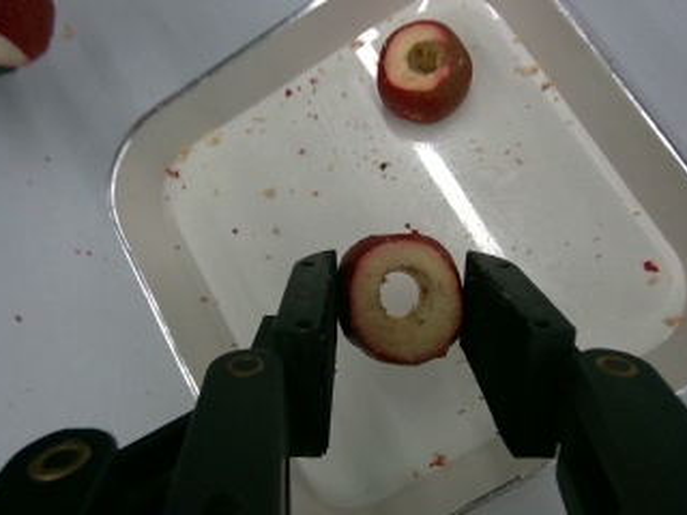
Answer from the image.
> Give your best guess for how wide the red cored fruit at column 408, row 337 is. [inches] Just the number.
0.9
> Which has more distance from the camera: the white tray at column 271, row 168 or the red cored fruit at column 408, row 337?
white tray
